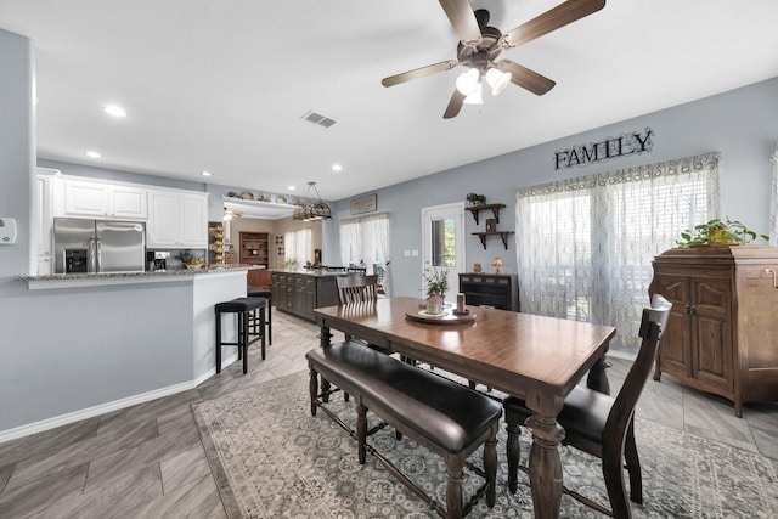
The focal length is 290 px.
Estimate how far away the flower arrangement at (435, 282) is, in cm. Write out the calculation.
Edge pixels: (442, 268), (442, 299)
Actual size: about 21.1 cm
Size in pixels = 299 - 268 = 31 px
Depth = focal length * actual size / size in pixels = 290 * 21.1 / 31 = 197.4 cm
